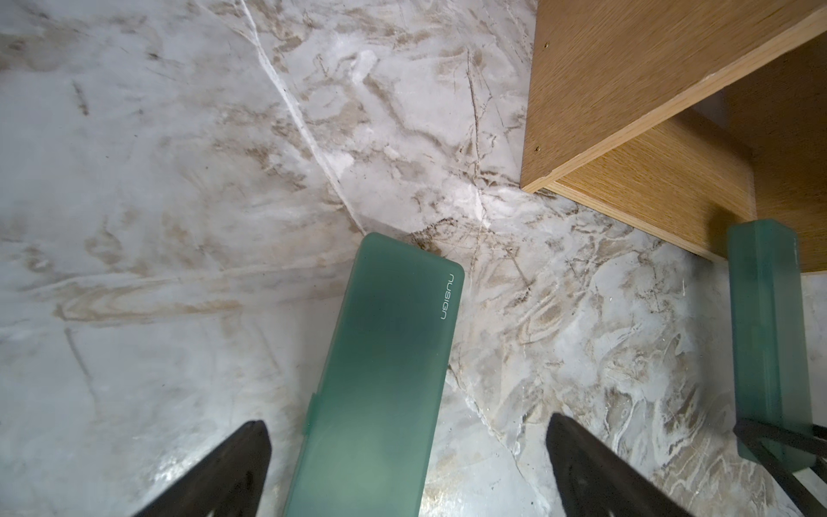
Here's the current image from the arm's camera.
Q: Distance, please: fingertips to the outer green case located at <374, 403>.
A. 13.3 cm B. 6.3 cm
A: B.
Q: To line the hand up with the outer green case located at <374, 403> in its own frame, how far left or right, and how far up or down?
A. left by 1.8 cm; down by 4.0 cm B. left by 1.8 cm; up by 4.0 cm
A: A.
